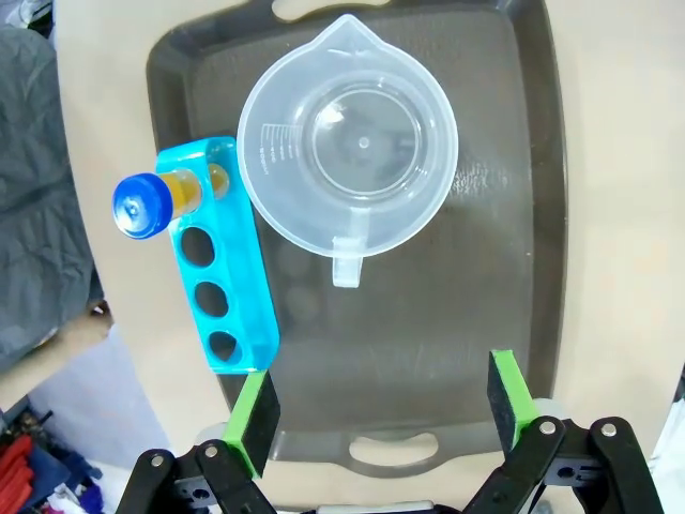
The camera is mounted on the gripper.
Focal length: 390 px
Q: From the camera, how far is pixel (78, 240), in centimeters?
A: 38.7 cm.
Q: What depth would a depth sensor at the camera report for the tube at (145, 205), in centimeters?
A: 17.8 cm.
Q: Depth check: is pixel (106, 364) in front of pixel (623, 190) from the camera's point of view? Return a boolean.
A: False
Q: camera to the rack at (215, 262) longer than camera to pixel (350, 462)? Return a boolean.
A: False
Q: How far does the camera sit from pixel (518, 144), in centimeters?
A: 25.0 cm.
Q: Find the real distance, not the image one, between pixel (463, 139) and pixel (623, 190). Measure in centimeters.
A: 14.3 cm.
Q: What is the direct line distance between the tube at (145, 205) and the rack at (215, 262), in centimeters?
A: 7.7 cm.
